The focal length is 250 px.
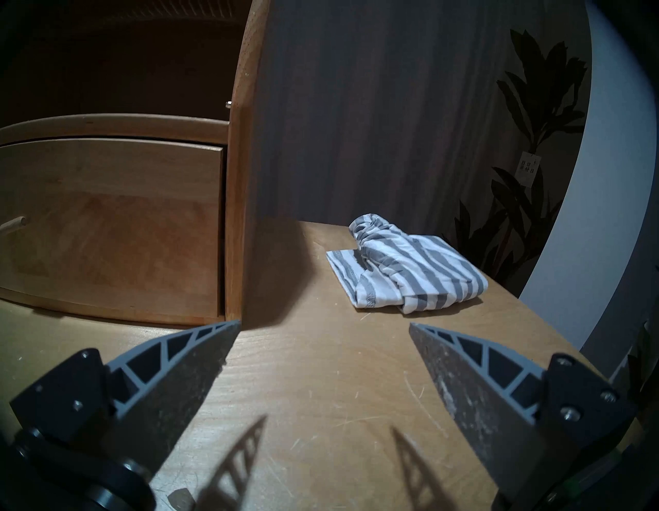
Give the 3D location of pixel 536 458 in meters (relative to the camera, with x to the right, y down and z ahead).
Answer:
(0.047, 0.045, 0.040)

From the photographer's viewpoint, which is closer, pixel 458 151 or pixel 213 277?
pixel 213 277

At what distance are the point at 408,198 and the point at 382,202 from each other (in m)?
0.125

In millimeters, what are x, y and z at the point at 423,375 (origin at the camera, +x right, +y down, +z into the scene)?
(87, 109, 212)

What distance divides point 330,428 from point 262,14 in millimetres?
277

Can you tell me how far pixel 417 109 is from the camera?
0.963 m

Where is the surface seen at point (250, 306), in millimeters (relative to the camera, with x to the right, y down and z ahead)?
(-78, 55, 256)

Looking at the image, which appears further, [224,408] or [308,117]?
[308,117]

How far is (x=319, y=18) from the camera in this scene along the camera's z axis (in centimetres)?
78.3

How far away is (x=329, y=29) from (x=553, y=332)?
1105 millimetres

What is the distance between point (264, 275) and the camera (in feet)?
1.031

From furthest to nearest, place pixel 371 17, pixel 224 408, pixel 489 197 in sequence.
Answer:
pixel 489 197, pixel 371 17, pixel 224 408

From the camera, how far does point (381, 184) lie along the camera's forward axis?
1.081 meters

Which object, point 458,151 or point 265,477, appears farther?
point 458,151

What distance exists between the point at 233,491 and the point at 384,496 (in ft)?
0.280

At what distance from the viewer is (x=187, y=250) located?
0.583 feet

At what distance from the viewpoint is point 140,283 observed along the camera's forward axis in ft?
0.600

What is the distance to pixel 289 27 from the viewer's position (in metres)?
0.790

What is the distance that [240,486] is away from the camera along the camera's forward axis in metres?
0.115

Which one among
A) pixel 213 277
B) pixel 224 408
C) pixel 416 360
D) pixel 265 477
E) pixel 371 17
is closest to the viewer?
pixel 265 477

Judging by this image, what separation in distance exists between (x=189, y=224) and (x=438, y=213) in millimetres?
1198

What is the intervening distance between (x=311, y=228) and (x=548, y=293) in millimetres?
576

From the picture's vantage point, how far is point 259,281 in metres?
0.300
